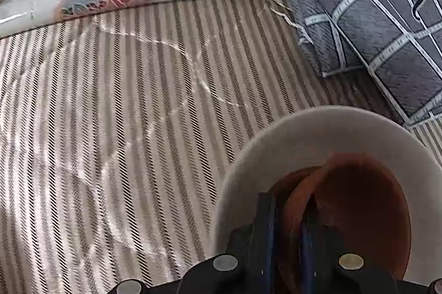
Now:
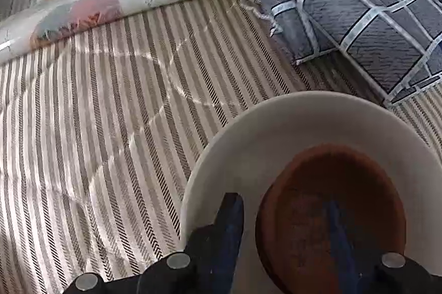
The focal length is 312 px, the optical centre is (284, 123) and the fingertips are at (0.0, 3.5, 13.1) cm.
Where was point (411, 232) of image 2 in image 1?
[419, 251]
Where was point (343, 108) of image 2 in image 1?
[369, 125]
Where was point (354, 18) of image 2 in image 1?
[386, 41]
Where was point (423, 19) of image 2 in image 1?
out of view
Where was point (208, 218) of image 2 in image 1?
[245, 218]
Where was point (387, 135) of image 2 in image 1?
[406, 157]
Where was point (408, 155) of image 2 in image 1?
[423, 177]
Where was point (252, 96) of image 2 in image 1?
[277, 101]
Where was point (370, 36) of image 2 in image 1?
[400, 60]
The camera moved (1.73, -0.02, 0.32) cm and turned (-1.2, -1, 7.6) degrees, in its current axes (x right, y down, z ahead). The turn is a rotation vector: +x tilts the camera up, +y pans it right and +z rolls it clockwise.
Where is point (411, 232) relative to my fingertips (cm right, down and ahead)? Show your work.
In image 1: (419, 251)
Lens distortion: too large to triangulate
Estimated depth: about 13.7 cm
Right of the camera: about 6.2 cm
Down from the camera: about 5.3 cm
Offset = (right, down, depth) - fingertips = (6.2, 5.3, 13.7) - (0.0, 3.5, 13.1) = (6.2, 1.8, 0.6) cm
Between the fingers? no
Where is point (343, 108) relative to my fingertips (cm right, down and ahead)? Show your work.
In image 1: (369, 125)
Lens distortion: too large to triangulate
Estimated depth: about 14.3 cm
Right of the camera = (x - centre x) * depth / focal length = (343 - 284) * 14.3 / 312 = 2.7 cm
Down from the camera = (y - centre y) * depth / focal length = (108 - 123) * 14.3 / 312 = -0.7 cm
Offset = (right, down, depth) - fingertips = (2.7, -0.7, 14.3) - (0.0, 3.5, 13.1) = (2.7, -4.2, 1.2) cm
Between the fingers? no
